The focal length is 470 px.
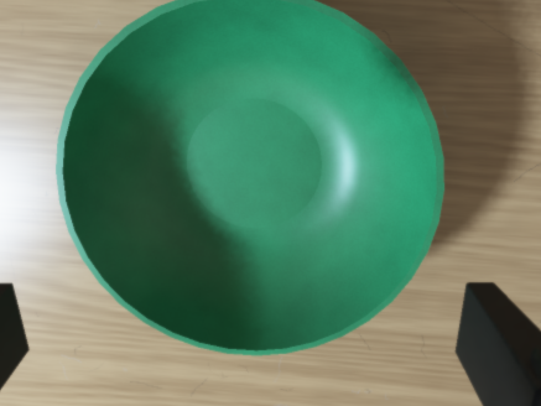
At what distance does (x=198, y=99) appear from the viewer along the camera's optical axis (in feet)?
0.736

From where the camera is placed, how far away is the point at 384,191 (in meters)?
0.220

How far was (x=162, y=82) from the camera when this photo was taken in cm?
21.0

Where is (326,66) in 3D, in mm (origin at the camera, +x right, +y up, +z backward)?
(24, 60, -202)

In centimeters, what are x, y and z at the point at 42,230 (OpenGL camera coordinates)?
(-12.8, -1.5, -26.1)

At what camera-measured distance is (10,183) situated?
251 mm

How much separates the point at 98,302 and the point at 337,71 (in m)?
0.190

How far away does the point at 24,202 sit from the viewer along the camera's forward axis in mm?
255

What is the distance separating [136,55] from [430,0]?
0.433 feet

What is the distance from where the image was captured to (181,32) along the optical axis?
0.617 feet

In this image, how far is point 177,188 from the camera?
0.242 m

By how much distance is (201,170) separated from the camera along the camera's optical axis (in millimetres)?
239

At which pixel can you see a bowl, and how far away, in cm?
(250,171), 23.8 cm
